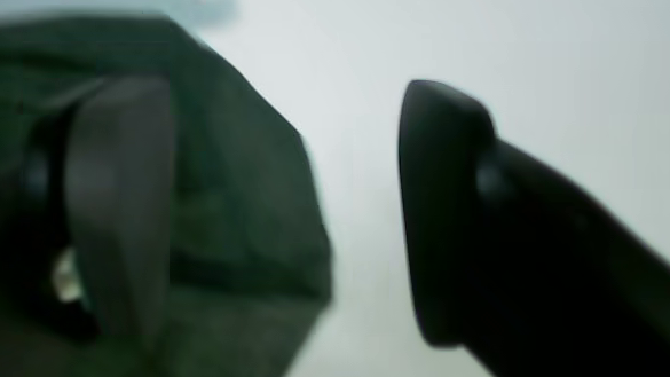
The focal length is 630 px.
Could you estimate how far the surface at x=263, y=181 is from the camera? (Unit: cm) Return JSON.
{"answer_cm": 21.5}
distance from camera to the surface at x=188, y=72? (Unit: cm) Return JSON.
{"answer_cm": 19.2}
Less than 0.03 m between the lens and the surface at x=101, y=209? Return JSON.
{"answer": false}
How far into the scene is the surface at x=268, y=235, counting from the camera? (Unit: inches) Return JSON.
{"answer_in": 8.7}
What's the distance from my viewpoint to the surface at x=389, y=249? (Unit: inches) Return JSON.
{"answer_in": 9.8}
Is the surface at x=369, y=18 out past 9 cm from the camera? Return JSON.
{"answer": true}
